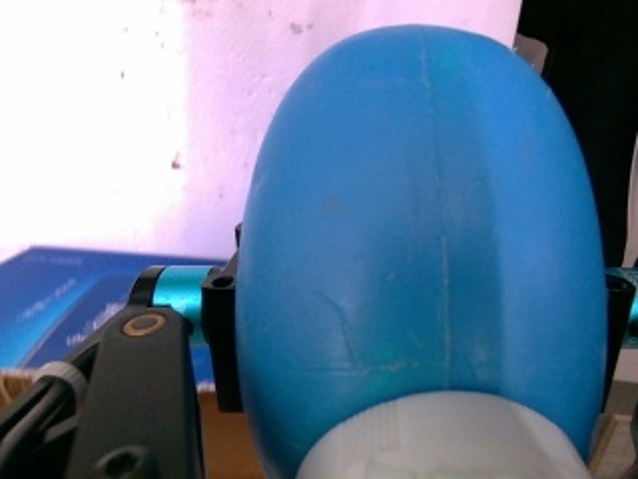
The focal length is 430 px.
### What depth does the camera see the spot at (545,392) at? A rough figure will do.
6 cm.

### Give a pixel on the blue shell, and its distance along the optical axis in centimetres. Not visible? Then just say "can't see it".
(419,228), 6 cm

